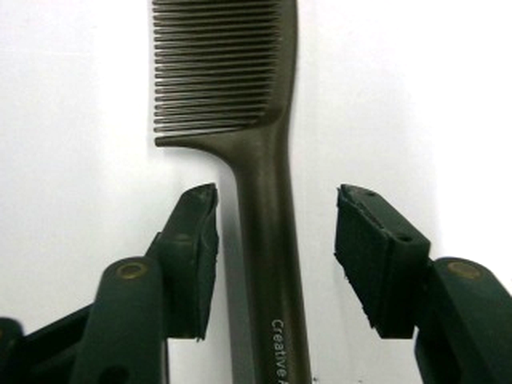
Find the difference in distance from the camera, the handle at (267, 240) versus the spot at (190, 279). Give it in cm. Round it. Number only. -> 4
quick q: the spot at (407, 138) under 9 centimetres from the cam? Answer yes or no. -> No.
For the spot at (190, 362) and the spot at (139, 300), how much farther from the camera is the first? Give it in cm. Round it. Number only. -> 6
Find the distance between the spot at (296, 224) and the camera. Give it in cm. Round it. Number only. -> 13
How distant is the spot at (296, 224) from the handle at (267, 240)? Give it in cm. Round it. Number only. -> 2
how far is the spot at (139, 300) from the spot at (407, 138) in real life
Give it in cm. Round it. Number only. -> 12
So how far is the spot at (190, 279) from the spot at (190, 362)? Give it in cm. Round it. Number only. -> 7
